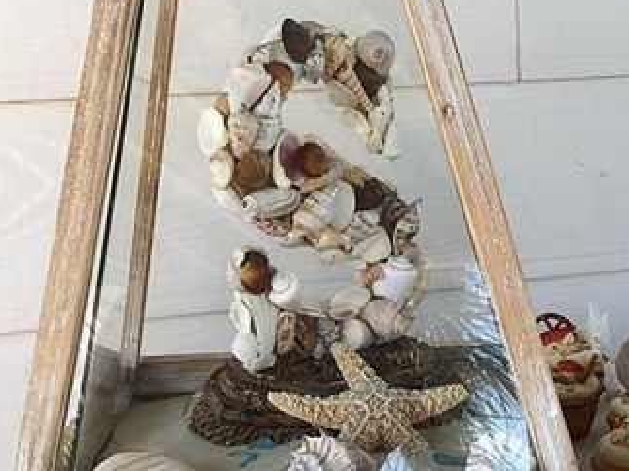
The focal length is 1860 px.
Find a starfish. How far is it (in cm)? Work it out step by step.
Pixel: (370, 405)
Opposite edges: (267, 398), (464, 401)
Size in pixels = √((464 - 267)² + (401 - 398)²) = 197 px
True size ≈ 10.4 cm
Distance = focal length × true size / size in pixels = 1860 × 10.4 / 197 = 98.2 cm
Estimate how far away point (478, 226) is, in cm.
93.4
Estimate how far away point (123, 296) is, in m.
0.973
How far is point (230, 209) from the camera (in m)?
0.999
